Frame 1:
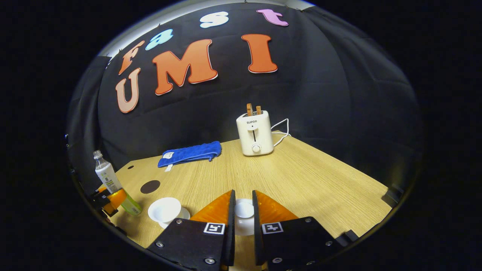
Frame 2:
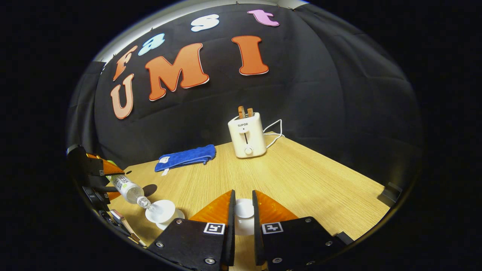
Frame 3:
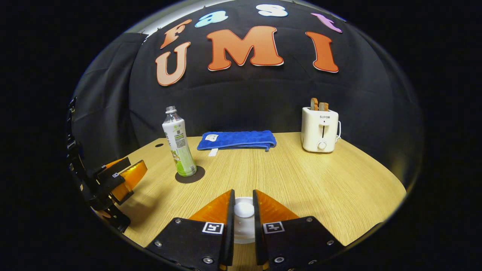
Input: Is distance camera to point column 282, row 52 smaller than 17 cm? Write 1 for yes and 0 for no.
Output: 0
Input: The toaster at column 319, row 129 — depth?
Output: 35.0 cm
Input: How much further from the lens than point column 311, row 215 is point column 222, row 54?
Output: 32.0 cm
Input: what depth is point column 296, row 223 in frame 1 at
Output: 5.6 cm
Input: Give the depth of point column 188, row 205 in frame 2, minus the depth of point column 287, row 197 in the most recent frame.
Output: 3.7 cm
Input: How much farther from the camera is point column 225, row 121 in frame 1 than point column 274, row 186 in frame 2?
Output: 38.7 cm
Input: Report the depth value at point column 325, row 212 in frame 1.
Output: 13.7 cm
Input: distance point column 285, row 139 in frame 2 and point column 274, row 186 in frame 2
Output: 34.7 cm
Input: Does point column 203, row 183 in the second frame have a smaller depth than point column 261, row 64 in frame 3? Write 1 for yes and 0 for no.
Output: 1
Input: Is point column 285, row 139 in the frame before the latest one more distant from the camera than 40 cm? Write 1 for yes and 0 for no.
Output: 1
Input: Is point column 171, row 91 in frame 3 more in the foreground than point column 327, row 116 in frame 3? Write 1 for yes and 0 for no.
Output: 0
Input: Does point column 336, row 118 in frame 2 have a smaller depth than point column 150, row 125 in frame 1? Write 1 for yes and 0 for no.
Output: 1
